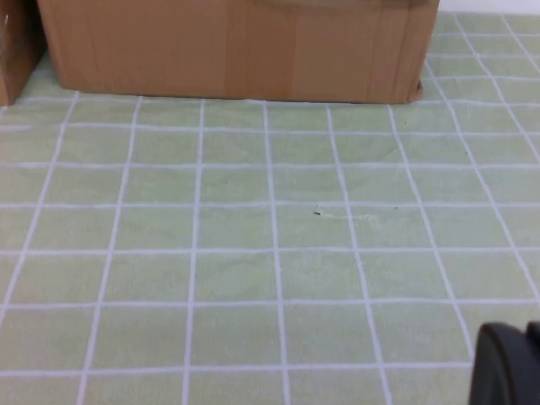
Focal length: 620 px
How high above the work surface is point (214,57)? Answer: Point (214,57) is 36 mm above the work surface.
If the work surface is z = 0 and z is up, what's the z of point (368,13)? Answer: Measured up from the work surface, point (368,13) is at 77 mm.
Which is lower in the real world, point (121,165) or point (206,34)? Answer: The one that's lower is point (121,165).
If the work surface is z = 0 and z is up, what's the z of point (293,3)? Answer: Point (293,3) is 81 mm above the work surface.
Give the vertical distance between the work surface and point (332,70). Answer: Relative to the work surface, the height of point (332,70) is 29 mm.
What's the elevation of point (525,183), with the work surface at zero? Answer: Measured up from the work surface, point (525,183) is at 0 mm.
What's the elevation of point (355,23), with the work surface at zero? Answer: Point (355,23) is 68 mm above the work surface.
